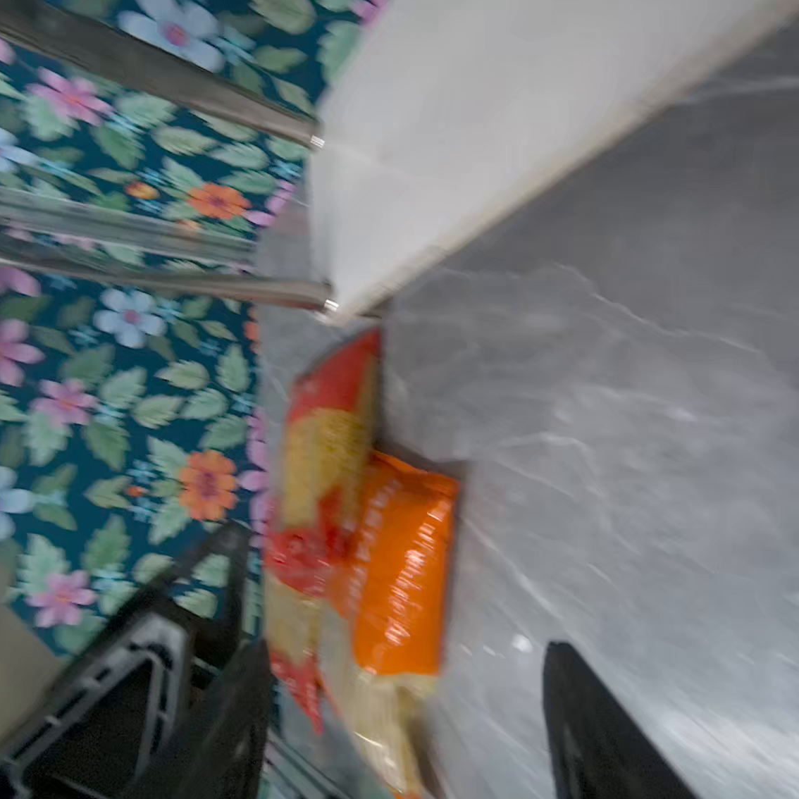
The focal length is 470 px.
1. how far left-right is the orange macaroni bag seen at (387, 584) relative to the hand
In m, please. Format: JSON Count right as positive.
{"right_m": -0.008}
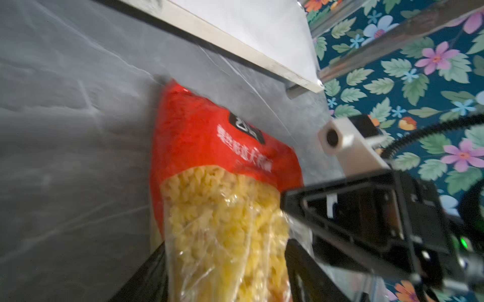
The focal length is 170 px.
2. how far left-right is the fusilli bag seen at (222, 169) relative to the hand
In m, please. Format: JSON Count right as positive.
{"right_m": -0.006}
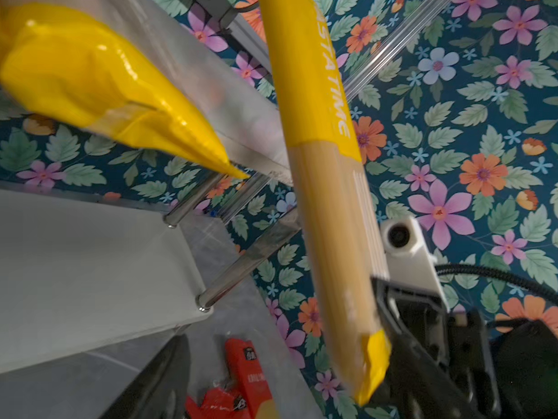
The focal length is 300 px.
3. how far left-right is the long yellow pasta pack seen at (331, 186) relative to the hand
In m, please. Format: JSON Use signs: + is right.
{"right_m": 0.023}
